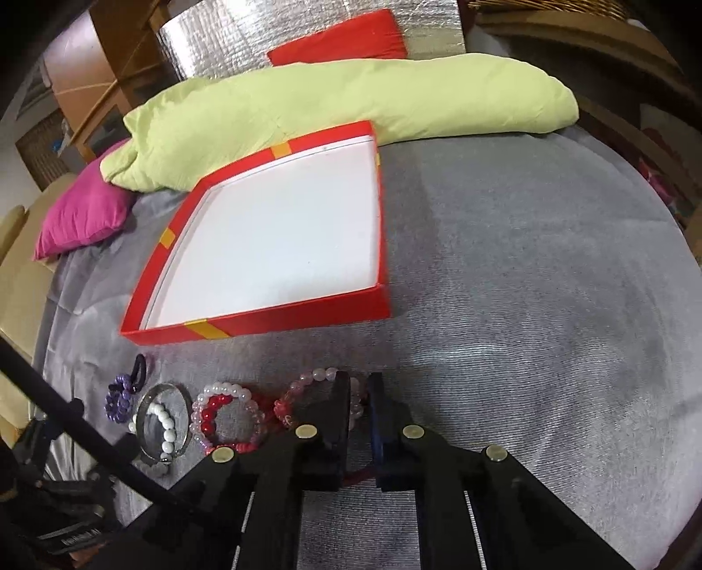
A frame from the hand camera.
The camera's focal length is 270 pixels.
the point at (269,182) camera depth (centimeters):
29.3
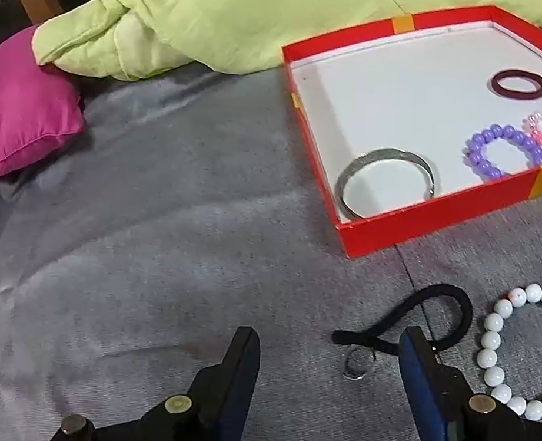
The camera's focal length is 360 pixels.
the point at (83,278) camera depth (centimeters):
27.1
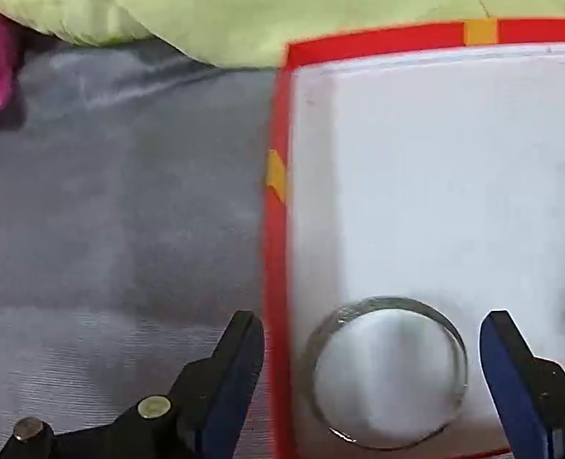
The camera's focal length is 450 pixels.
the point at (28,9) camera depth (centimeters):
32.6
